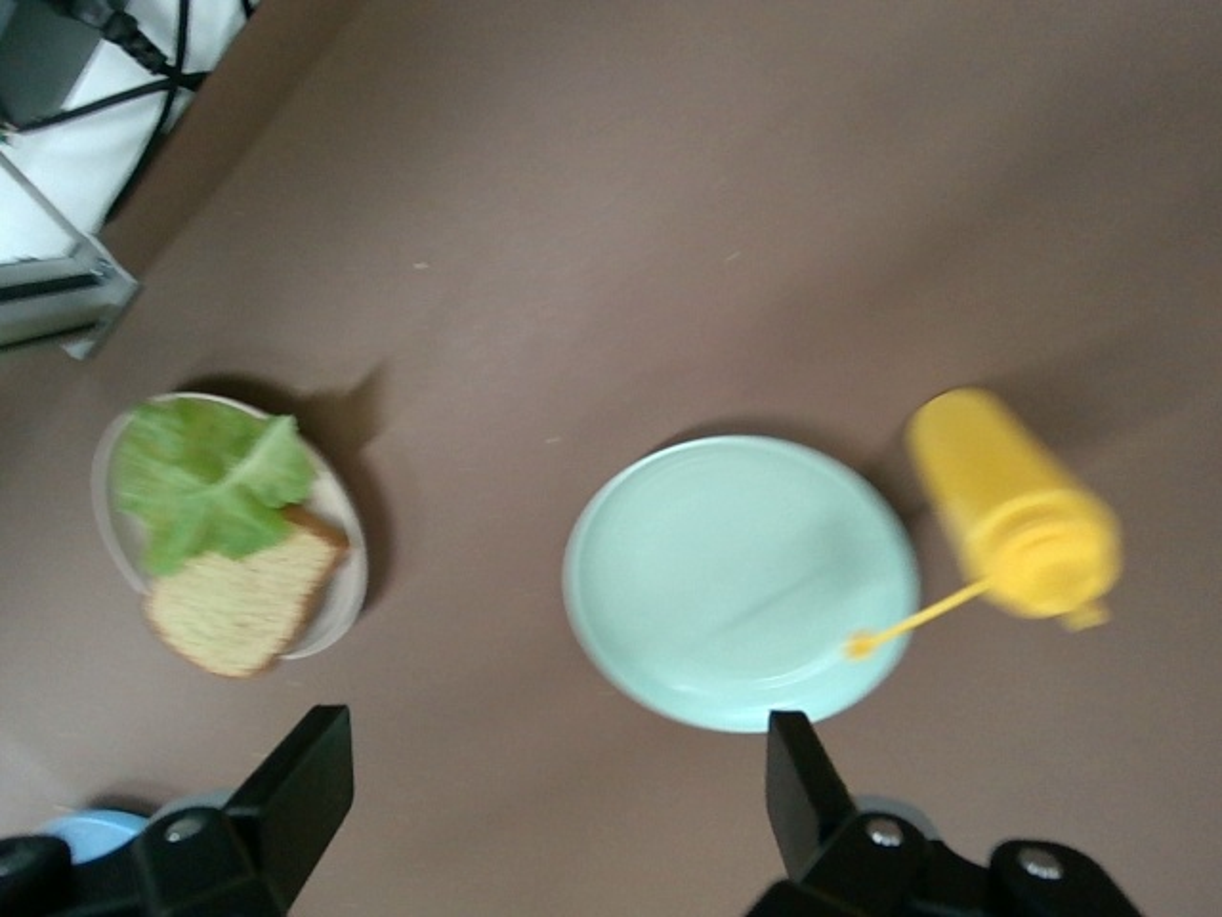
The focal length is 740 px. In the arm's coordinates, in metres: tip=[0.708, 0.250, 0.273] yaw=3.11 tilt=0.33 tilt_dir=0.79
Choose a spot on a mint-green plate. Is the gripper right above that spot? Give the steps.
Mint-green plate: at (728, 562)
Going straight down, the gripper lands at: (703, 400)
Error right in the image ≈ 0.018 m
Error up in the image ≈ -0.099 m
Image right, in the arm's axes = (cos(yaw), sin(yaw)) = (cos(3.11), sin(3.11)) = (-1.000, 0.032)
Image up, in the arm's axes = (-sin(yaw), cos(yaw)) = (-0.032, -1.000)
Move = error right * image right + error up * image up = 0.018 * (-1.000, 0.032) + (-0.099) * (-0.032, -1.000) = (-0.015, 0.100) m
New position = tip + move = (0.708, 0.250) + (-0.015, 0.100) = (0.693, 0.350) m
Length of the move = sqrt((-0.015)^2 + 0.100^2) = 0.101 m
Lined up (within 0.02 m)? 0.101 >= 0.02, so no
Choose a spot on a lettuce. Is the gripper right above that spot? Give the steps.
Lettuce: at (205, 472)
Going straight down, the gripper lands at: (703, 400)
Error right in the image ≈ -0.297 m
Error up in the image ≈ -0.047 m
Image right, in the arm's axes = (cos(yaw), sin(yaw)) = (cos(3.11), sin(3.11)) = (-1.000, 0.032)
Image up, in the arm's axes = (-sin(yaw), cos(yaw)) = (-0.032, -1.000)
Move = error right * image right + error up * image up = -0.297 * (-1.000, 0.032) + (-0.047) * (-0.032, -1.000) = (0.299, 0.037) m
New position = tip + move = (0.708, 0.250) + (0.299, 0.037) = (1.007, 0.287) m
Length of the move = sqrt(0.299^2 + 0.037^2) = 0.301 m
Lined up (within 0.02 m)? 0.301 >= 0.02, so no
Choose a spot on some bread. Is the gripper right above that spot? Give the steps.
Bread: at (226, 612)
Going straight down, the gripper lands at: (703, 400)
Error right in the image ≈ -0.315 m
Error up in the image ≈ -0.155 m
Image right, in the arm's axes = (cos(yaw), sin(yaw)) = (cos(3.11), sin(3.11)) = (-1.000, 0.032)
Image up, in the arm's axes = (-sin(yaw), cos(yaw)) = (-0.032, -1.000)
Move = error right * image right + error up * image up = -0.315 * (-1.000, 0.032) + (-0.155) * (-0.032, -1.000) = (0.320, 0.145) m
New position = tip + move = (0.708, 0.250) + (0.320, 0.145) = (1.028, 0.395) m
Length of the move = sqrt(0.320^2 + 0.145^2) = 0.351 m
Lined up (within 0.02 m)? 0.351 >= 0.02, so no
